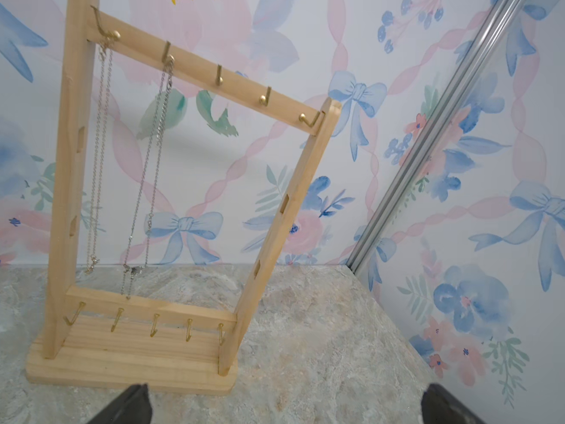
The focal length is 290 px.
[request] Tell me the distance from the viewpoint to the hook @ column 113, row 36. Answer in a sentence.
[reply] The hook @ column 113, row 36 appears at a camera distance of 8.5 inches.
[request] left shift needed to align gripper with the hook @ column 113, row 36?
[reply] yes
